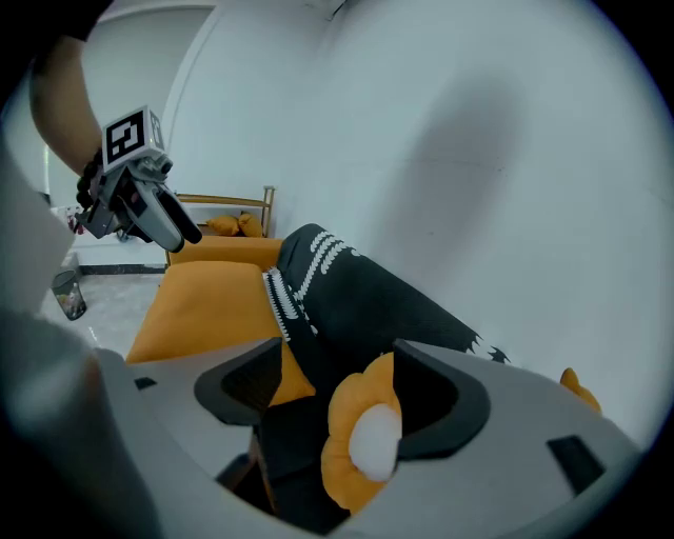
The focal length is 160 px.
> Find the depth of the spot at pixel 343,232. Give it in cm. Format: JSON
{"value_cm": 57.9}
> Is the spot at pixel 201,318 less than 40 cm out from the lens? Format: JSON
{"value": true}
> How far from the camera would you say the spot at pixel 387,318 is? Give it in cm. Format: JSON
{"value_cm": 33.6}
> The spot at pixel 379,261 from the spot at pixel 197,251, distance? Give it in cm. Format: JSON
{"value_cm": 71.6}
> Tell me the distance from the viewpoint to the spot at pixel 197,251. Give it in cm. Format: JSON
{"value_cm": 54.1}
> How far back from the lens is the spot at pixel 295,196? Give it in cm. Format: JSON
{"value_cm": 97.3}
